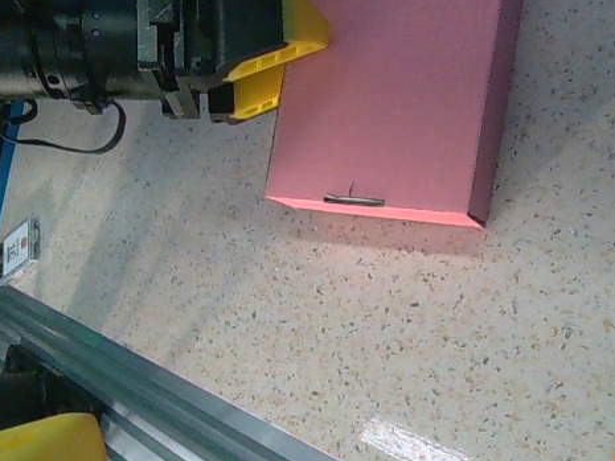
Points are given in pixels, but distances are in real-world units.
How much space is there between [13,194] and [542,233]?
2.141 feet

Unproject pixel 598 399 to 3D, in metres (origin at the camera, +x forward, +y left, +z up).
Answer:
(0.207, -0.124, -0.072)

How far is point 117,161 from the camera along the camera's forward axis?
0.52 meters

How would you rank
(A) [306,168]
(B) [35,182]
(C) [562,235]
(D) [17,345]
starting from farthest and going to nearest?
(B) [35,182]
(D) [17,345]
(A) [306,168]
(C) [562,235]

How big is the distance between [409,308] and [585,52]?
15.3 centimetres

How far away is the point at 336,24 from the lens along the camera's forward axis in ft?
0.99

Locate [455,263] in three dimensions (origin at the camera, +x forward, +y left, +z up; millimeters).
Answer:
(262, -77, -17)

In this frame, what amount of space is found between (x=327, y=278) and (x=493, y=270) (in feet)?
0.35

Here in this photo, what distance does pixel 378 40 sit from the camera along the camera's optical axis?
0.28 meters

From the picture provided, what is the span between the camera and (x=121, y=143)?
51.5 cm

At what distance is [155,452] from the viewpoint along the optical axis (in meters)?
0.41

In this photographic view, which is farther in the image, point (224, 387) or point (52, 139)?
point (52, 139)

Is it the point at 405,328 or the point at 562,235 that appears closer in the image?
the point at 562,235

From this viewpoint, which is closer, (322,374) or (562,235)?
(562,235)

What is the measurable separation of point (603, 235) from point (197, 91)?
0.741 feet

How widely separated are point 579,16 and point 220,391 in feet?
1.03

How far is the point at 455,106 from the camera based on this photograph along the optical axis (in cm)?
24.3

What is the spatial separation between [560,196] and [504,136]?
0.04 metres

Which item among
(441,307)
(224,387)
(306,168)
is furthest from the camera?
(224,387)

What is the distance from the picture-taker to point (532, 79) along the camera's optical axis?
250 mm

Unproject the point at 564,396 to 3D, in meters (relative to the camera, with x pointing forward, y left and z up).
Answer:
(0.216, -0.113, -0.074)

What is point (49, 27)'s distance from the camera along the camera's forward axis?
273 millimetres

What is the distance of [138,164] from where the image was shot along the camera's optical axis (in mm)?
488
